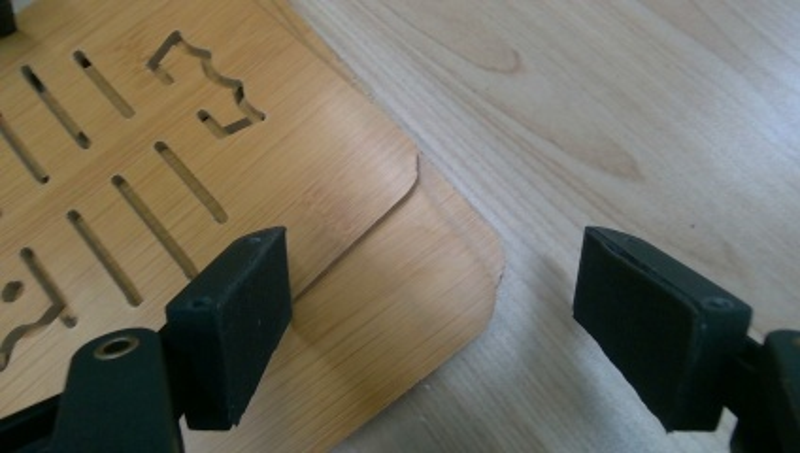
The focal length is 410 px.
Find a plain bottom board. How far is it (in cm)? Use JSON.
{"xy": [416, 291], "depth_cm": 10.6}
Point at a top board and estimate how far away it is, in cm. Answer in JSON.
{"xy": [187, 142], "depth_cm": 10.5}
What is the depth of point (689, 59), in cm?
13.2
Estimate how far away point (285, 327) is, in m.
0.10
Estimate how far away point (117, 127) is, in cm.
12.5
